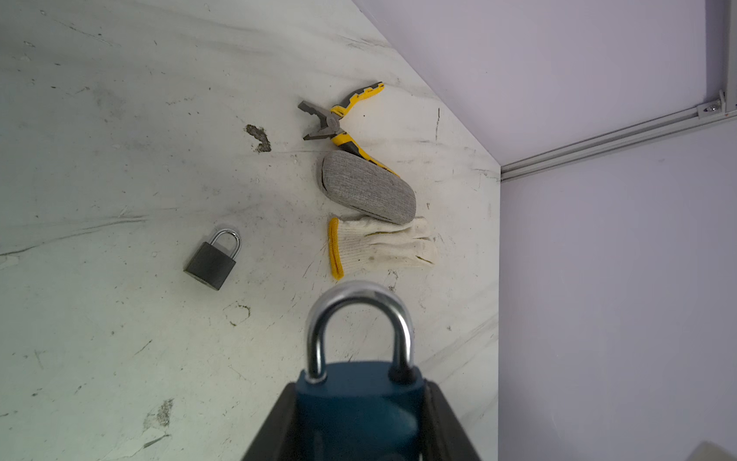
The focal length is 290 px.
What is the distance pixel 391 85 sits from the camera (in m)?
0.484

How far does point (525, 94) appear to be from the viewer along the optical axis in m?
0.581

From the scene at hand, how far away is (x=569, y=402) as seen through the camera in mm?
564

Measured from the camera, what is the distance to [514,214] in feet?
2.474

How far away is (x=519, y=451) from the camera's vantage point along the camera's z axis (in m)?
0.596

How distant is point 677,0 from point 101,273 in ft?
2.361

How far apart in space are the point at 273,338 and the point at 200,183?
0.510ft

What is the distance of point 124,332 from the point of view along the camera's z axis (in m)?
0.216

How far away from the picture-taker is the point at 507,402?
2.092 ft

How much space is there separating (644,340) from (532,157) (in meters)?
0.420

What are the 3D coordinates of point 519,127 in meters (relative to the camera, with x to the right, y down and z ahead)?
(0.335, -0.214, 0.661)

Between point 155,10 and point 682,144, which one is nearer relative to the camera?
point 155,10

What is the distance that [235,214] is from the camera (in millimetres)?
285

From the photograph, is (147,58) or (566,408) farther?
(566,408)

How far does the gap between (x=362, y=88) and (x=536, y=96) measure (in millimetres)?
368

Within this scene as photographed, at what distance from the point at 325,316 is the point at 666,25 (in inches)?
25.34

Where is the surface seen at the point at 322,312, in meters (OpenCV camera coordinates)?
(-0.013, 0.021, 0.082)

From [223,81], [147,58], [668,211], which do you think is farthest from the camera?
[668,211]

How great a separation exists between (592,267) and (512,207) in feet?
0.727

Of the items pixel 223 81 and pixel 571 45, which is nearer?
pixel 223 81

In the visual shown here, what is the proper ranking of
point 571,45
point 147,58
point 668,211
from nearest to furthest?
point 147,58 < point 571,45 < point 668,211

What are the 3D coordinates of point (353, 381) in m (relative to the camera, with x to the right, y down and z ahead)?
(-0.005, 0.041, 0.084)

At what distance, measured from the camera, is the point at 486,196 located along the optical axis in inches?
26.66
